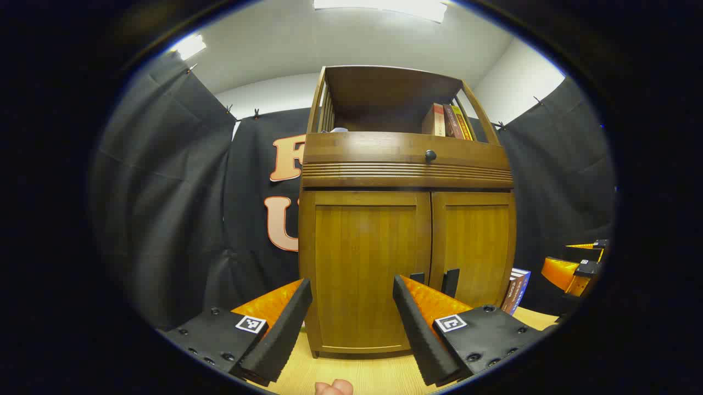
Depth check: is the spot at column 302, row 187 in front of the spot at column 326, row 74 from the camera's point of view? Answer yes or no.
Yes

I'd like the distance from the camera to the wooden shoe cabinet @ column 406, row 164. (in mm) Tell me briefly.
About 372 mm from the camera.

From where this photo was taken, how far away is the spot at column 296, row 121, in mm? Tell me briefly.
Approximately 984 mm.

